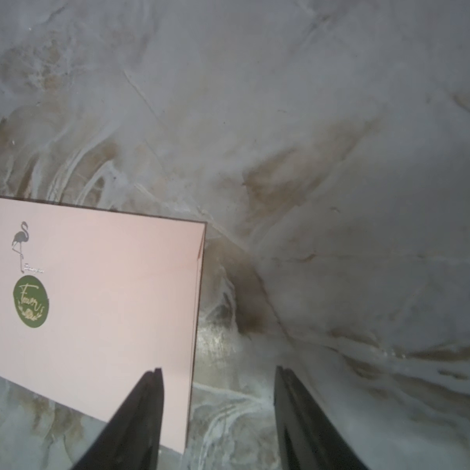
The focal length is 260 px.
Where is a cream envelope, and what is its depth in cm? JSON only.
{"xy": [69, 330], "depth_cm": 15.2}
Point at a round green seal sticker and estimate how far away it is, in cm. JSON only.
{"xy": [29, 294], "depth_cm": 16.0}
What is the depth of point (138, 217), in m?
0.13
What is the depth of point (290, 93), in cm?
10.8
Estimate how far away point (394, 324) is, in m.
0.10
